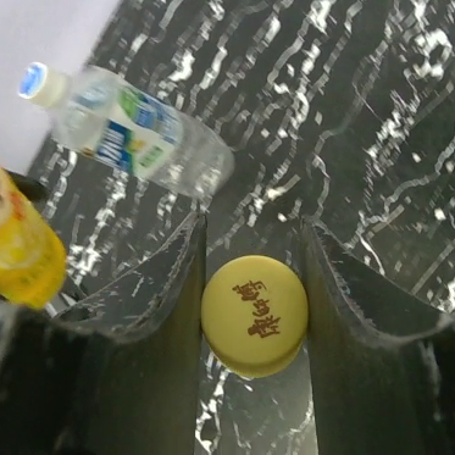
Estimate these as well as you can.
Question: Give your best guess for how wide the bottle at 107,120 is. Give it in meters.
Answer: approx. 0.065 m

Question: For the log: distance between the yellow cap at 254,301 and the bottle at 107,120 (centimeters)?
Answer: approx. 27.7 cm

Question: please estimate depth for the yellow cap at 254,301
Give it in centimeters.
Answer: approx. 12.2 cm

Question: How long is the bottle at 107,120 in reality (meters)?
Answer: approx. 0.202 m

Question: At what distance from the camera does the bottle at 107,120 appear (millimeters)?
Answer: approx. 363 mm

